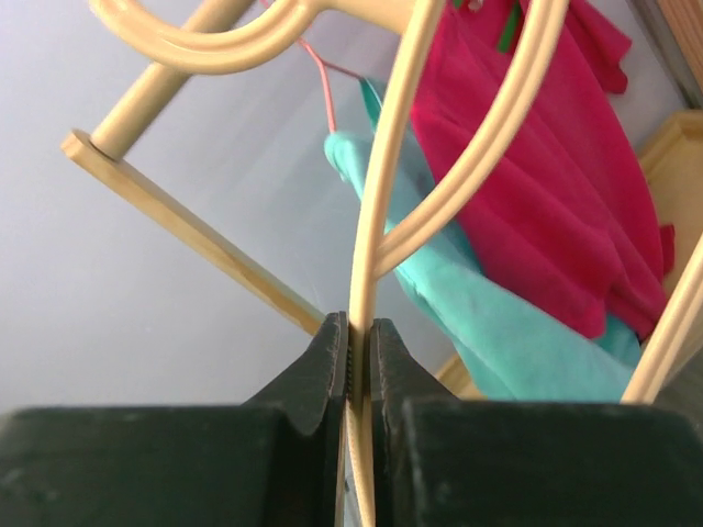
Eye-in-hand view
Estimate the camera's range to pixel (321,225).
It's 61.8 centimeters away.

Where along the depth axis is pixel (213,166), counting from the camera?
Maybe 56.7 centimeters.

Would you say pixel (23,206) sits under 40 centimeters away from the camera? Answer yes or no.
no

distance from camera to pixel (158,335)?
Looks like 62.0 centimeters.

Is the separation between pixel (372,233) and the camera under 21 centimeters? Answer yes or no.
yes

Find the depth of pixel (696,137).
About 64.9 centimeters from the camera.

